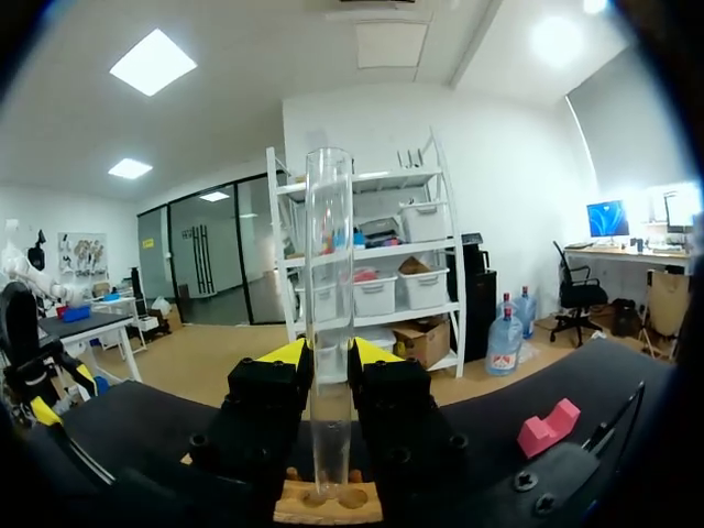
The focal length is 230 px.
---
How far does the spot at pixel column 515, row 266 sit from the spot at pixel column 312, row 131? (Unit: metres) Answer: 2.25m.
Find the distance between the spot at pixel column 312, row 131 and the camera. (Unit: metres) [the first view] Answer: 1.86m.
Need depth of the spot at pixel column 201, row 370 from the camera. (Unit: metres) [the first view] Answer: 1.86m.
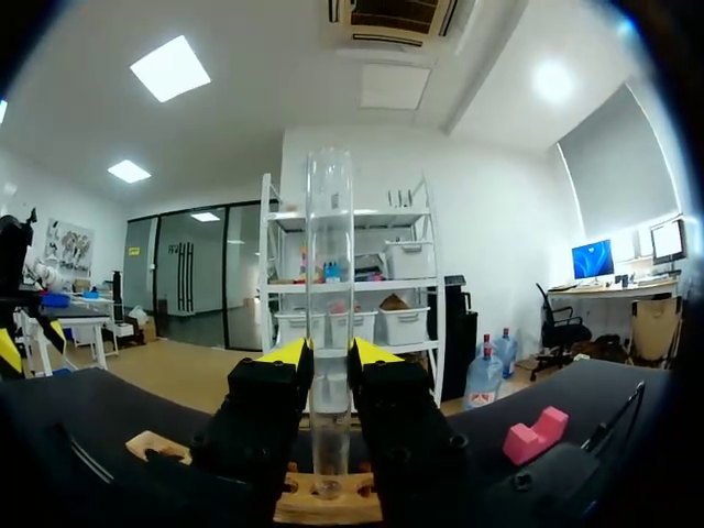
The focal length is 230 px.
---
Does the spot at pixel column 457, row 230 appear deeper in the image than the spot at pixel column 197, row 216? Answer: No.
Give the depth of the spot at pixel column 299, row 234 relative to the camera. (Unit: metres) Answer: 1.94m.
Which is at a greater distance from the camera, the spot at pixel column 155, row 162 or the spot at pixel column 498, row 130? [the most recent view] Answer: The spot at pixel column 155, row 162.
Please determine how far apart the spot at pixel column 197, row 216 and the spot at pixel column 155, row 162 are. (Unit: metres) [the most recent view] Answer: 1.27m.
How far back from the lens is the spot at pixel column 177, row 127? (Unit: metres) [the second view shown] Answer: 1.81m.
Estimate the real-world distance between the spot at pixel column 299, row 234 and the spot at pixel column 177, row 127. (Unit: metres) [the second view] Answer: 1.91m.
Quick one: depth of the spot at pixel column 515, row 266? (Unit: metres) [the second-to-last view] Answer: 1.72m.
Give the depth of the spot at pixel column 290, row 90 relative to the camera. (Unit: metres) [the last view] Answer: 1.59m.
